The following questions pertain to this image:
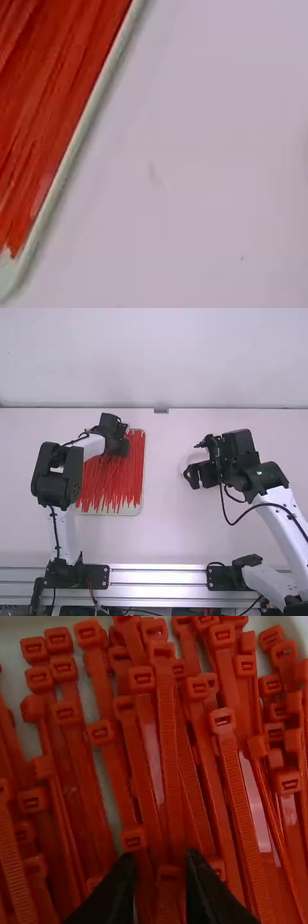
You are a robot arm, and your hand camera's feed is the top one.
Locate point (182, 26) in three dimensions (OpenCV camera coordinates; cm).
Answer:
(1.8, -7.9, 37.0)

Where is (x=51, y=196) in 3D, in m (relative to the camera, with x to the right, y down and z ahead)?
(-0.063, 0.027, 0.366)

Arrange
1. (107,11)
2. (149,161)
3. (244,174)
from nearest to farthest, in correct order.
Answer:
(244,174) < (149,161) < (107,11)

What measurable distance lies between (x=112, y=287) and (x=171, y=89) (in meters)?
0.125

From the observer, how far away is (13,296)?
36.7cm

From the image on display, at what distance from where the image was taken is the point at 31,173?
374 millimetres

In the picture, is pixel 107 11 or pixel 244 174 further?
pixel 107 11

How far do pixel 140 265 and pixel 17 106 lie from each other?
5.24 inches

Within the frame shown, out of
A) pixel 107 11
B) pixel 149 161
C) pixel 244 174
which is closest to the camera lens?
pixel 244 174

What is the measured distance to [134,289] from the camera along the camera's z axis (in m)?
0.342

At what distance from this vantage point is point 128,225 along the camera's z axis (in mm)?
352

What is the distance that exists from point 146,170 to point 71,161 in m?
0.049

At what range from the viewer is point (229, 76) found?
1.152 ft

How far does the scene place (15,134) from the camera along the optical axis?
385 millimetres

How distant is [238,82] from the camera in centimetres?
34.9

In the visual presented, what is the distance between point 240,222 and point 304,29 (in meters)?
0.119

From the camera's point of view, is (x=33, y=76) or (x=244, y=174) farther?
(x=33, y=76)

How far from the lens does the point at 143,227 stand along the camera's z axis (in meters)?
0.348

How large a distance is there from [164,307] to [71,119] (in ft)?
0.422

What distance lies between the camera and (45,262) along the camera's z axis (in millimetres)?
365

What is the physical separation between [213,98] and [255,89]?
25mm

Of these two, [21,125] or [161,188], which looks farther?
[21,125]

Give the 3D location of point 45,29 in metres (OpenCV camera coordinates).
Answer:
(-0.070, -0.080, 0.394)
